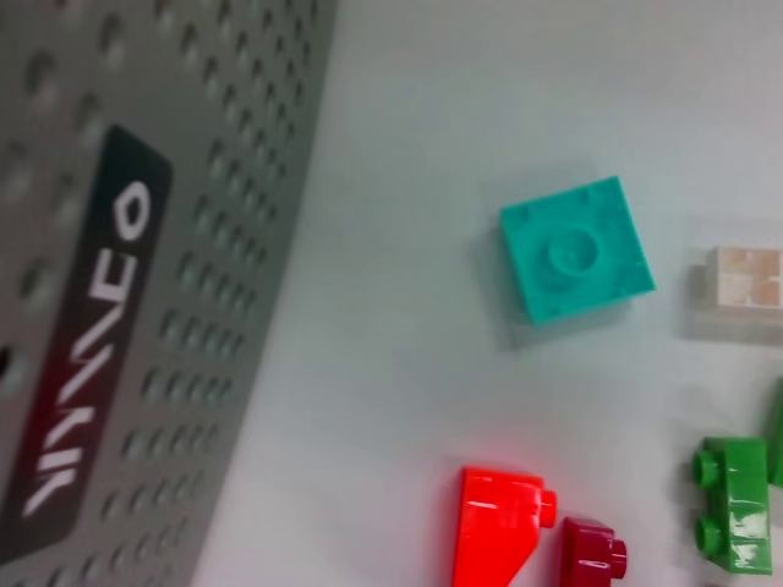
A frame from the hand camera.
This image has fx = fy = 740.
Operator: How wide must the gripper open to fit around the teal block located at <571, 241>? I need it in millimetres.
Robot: Around 32 mm.
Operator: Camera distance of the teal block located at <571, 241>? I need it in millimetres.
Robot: Around 195 mm.
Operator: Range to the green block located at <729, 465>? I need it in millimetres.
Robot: Around 179 mm.
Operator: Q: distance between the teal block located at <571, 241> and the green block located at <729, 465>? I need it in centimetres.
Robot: Around 6.6 cm.
